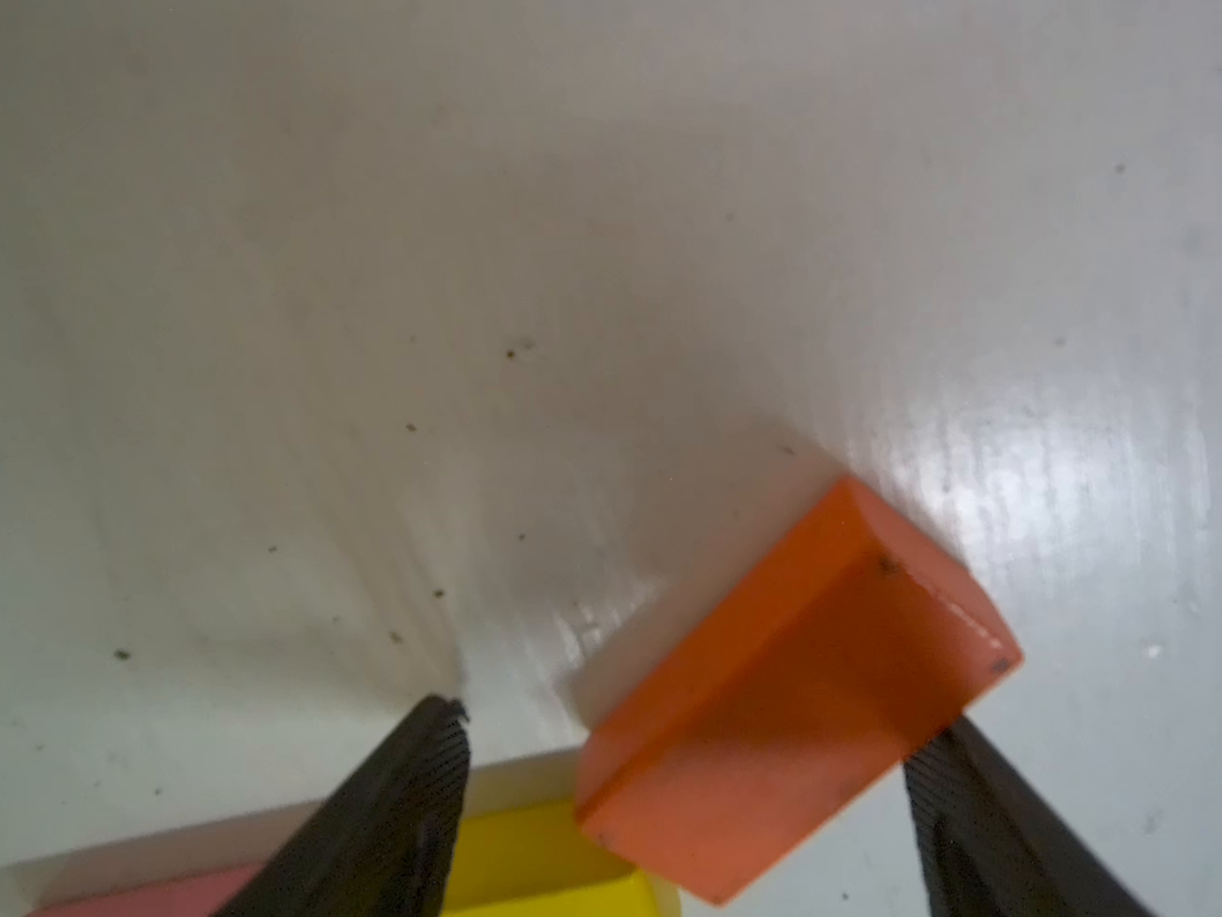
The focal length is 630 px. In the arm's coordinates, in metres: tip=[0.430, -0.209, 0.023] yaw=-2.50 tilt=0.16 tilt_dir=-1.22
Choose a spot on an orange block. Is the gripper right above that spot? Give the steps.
Orange block: pixel (852, 644)
Going straight down, the gripper lands at: (690, 728)
Gap right in the image ~ 0.021 m
Gap up in the image ~ 0.022 m
Image right, in the arm's axes = (cos(yaw), sin(yaw)) = (cos(-2.50), sin(-2.50)) = (-0.801, -0.598)
Image up, in the arm's axes = (-sin(yaw), cos(yaw)) = (0.598, -0.801)
Move = gap right * image right + gap up * image up = 0.021 * (-0.801, -0.598) + 0.022 * (0.598, -0.801) = (-0.004, -0.030) m
Target = tip + move = (0.430, -0.209) + (-0.004, -0.030) = (0.426, -0.239) m
Distance to move = sqrt((-0.004)**2 + (-0.030)**2) = 0.030 m
Lined up (within 0.02 m)? 0.030 >= 0.02, so no
